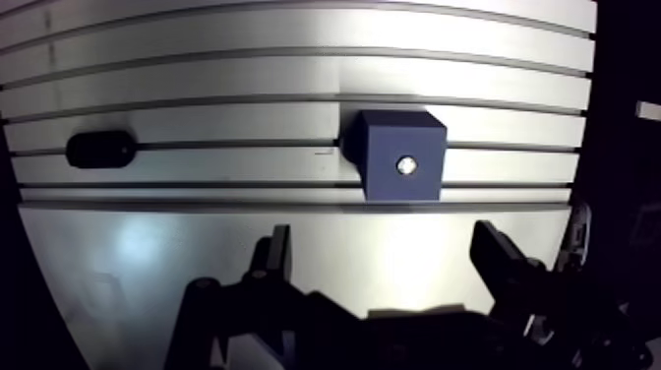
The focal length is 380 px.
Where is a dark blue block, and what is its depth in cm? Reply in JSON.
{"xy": [393, 135], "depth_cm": 32.4}
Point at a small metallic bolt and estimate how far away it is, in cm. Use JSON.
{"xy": [407, 164], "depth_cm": 33.3}
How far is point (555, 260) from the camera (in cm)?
45.3
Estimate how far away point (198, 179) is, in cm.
41.8
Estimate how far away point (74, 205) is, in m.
0.431
